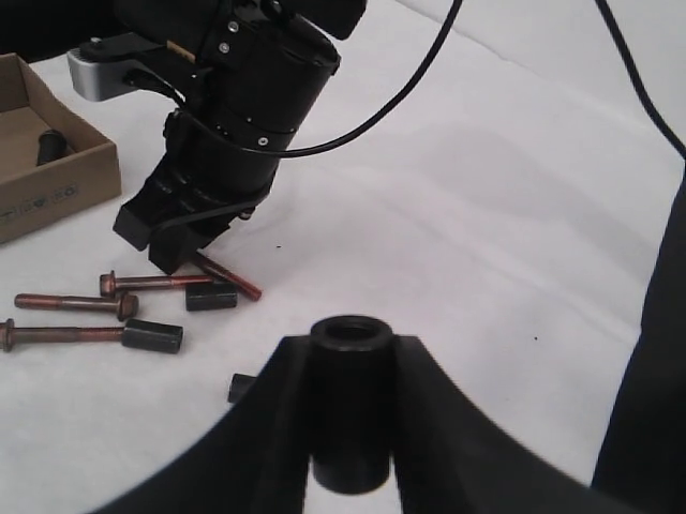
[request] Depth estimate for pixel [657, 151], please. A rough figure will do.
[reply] Maybe 67 centimeters.
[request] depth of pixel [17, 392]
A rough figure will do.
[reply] Around 31 centimeters.
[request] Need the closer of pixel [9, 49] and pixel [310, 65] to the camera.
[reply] Pretty sure it's pixel [310, 65].
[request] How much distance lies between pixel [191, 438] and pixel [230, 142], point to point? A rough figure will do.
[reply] I get 17 centimeters.
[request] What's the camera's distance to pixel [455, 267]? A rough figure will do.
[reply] 46 centimeters.
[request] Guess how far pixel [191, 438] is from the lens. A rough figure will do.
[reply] Estimated at 31 centimeters.
